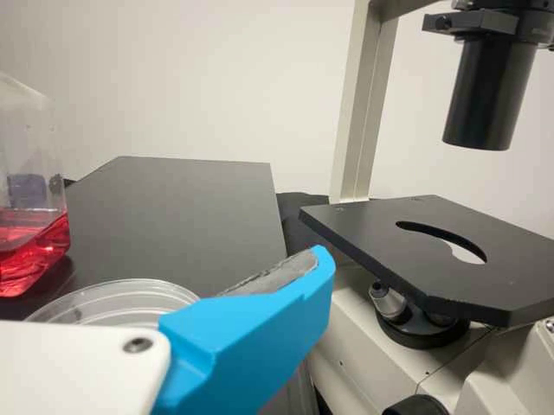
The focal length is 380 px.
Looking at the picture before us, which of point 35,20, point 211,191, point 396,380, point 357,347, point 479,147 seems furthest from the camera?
point 35,20

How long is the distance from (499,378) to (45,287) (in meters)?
0.30

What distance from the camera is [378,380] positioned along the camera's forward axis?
323 millimetres

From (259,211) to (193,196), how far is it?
3.44 inches

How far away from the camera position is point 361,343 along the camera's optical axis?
1.117 feet

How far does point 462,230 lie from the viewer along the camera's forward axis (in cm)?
33.5

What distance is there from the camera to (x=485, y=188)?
1.03 m

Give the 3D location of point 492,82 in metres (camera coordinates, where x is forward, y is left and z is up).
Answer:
(0.259, -0.146, 0.084)

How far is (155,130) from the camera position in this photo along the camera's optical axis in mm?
996

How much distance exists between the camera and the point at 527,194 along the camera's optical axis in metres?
1.03

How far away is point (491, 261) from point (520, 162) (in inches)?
34.73

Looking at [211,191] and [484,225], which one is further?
[211,191]

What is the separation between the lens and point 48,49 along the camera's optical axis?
0.93 meters

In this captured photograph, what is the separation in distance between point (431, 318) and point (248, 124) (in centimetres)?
77.7

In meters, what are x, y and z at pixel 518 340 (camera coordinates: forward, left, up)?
(0.243, -0.153, -0.085)

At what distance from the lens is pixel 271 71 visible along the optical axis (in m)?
0.94

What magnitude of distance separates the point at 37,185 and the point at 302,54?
802mm

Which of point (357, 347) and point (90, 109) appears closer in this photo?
point (357, 347)

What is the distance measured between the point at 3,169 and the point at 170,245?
5.19 inches

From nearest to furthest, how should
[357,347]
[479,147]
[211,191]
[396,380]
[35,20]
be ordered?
[479,147] < [396,380] < [357,347] < [211,191] < [35,20]

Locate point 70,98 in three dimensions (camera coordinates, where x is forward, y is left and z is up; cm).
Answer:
(97.4, 52.9, 27.5)

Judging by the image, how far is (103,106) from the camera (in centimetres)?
97.8

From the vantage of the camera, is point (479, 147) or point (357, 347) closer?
point (479, 147)
